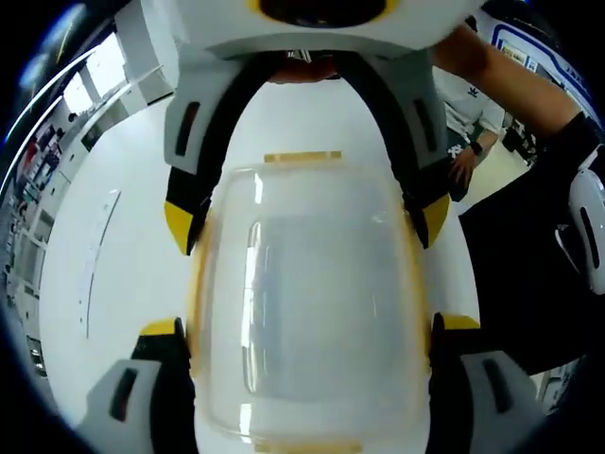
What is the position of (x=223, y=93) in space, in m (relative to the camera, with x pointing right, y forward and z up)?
(-0.034, 0.063, 0.054)

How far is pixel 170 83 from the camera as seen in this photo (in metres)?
2.289

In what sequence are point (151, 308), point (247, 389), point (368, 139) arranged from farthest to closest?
point (368, 139)
point (151, 308)
point (247, 389)

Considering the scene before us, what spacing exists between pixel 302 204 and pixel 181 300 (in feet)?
0.609

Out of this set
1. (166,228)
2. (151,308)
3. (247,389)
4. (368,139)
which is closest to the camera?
(247,389)

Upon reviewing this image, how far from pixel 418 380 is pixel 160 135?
0.641m

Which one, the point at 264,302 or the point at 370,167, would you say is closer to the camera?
the point at 264,302

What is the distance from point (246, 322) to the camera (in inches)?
7.17

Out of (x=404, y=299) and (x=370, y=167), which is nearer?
(x=404, y=299)

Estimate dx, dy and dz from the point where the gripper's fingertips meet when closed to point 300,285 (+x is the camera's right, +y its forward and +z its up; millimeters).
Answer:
(-5, 77, -11)

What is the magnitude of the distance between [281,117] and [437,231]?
0.324 metres

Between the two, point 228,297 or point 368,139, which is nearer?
point 228,297

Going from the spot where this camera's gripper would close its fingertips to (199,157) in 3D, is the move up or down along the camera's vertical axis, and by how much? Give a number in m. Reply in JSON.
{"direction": "up", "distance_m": 0.082}

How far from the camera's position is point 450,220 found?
0.718ft

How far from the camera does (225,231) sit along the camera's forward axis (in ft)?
0.768

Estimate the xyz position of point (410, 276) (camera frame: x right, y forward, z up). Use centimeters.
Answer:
(11.7, 20.0, -5.7)

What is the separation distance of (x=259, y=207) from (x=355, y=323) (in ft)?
0.575

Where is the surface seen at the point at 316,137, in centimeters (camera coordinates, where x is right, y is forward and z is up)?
(1.4, 29.3, 13.9)

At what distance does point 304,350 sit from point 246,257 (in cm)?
11.9

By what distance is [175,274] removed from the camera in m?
0.197

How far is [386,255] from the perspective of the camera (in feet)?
0.692

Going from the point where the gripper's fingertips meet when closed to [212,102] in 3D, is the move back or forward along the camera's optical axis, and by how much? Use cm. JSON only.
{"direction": "back", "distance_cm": 6.0}

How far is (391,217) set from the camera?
0.234 metres

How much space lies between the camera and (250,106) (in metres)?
0.362

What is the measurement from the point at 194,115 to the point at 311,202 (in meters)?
0.187

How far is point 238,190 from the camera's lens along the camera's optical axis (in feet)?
0.818

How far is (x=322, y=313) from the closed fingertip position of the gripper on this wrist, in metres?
0.072
